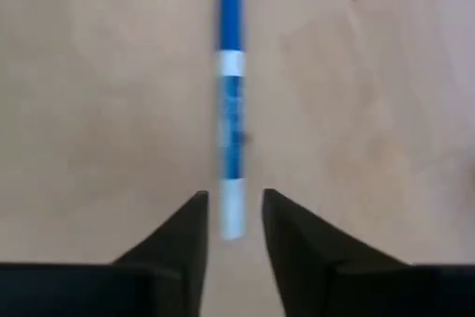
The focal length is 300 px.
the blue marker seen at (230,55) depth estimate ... 14.3cm
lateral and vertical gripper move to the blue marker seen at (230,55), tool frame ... right: 0.2cm / up: 4.7cm
